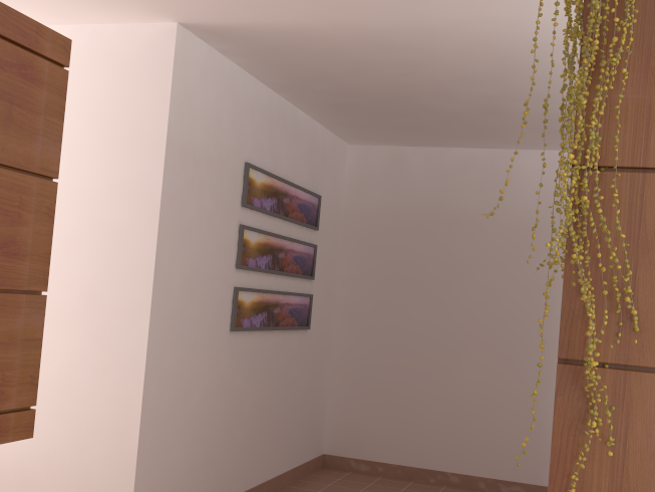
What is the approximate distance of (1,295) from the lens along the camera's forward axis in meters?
2.43

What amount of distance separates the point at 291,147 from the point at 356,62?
4.04 ft

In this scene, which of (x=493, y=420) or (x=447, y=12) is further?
(x=493, y=420)

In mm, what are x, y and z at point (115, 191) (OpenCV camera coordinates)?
(-990, -256, 4129)

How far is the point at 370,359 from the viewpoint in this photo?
678 centimetres

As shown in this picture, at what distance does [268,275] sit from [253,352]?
19.2 inches

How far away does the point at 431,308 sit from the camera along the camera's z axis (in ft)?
21.9

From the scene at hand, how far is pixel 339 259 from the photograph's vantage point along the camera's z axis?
690cm

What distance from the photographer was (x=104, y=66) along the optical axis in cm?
420

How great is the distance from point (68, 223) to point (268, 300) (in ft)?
5.23

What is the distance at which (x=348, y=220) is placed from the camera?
22.7ft

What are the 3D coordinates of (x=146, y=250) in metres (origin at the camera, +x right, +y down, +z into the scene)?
(-0.83, 0.02, 4.06)

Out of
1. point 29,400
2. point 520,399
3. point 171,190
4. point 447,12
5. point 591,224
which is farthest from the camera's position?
point 520,399

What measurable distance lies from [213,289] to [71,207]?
2.89ft

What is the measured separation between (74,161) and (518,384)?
12.1 feet

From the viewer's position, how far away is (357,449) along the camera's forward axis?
6.75m

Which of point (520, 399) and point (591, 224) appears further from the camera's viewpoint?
point (520, 399)

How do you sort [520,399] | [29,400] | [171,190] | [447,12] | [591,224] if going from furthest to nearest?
[520,399]
[171,190]
[447,12]
[29,400]
[591,224]

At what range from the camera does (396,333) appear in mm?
6736

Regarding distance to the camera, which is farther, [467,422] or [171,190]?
[467,422]

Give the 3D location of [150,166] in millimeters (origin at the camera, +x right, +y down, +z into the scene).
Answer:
(-815, -368, 4083)

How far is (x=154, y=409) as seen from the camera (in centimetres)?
413

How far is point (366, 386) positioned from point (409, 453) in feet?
1.93
